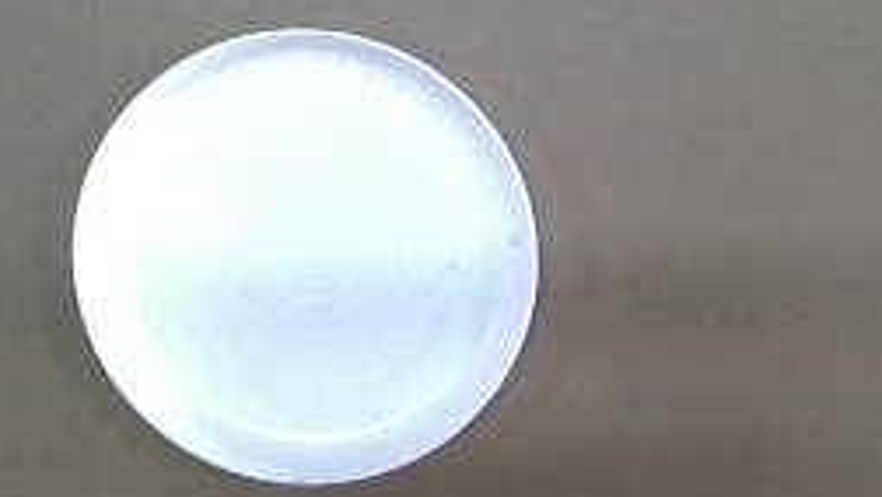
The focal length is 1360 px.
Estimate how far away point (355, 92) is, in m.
0.54
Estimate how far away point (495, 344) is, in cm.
55.8
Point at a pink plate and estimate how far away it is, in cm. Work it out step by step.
Pixel: (299, 257)
Opposite edges: (71, 257), (537, 257)
Span in pixels = 537 - 71 = 466 px
Real span ≈ 18.6 cm
Depth = focal length · real span / span in pixels = 1360 · 18.6 / 466 = 54.3 cm
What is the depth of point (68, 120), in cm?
54.5
